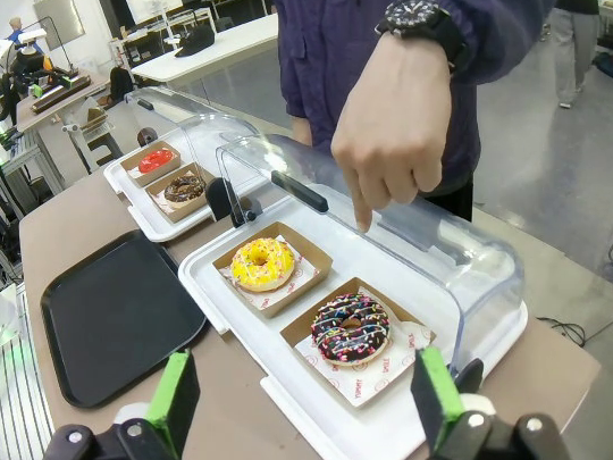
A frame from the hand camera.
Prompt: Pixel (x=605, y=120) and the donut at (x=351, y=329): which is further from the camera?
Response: Pixel (x=605, y=120) is farther.

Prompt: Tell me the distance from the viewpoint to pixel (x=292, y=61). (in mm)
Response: Around 703mm.

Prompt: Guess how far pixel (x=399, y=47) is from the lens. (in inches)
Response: Estimated at 11.8in.

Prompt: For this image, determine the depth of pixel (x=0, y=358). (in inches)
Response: 29.0in.

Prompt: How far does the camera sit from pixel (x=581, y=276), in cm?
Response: Its depth is about 125.9cm.

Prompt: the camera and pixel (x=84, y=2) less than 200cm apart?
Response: No

